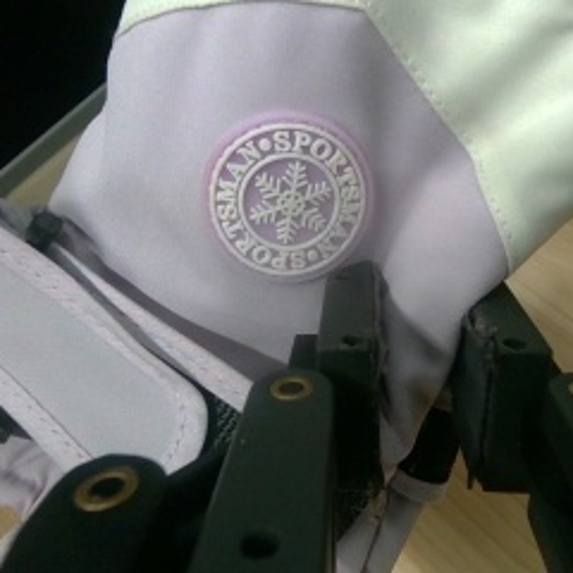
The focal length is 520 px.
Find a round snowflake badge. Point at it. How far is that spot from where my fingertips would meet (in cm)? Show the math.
Where the fingertips would meet: at (400, 316), depth ≈ 11.2 cm
Round snowflake badge: at (290, 199), depth ≈ 8.4 cm
Forward = object depth - fingertip depth = 8.4 - 11.2 = -2.8 cm
Right of the fingertips ≈ -2.0 cm
Down from the fingertips ≈ -2.0 cm
Straight-line distance = √(forward² + right² + down²) = √((-2.8)² + (-2.0)² + (-2.0)²) = 4.0 cm
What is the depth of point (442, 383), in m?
0.097
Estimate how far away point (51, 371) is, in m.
0.087
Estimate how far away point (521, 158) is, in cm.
8.1
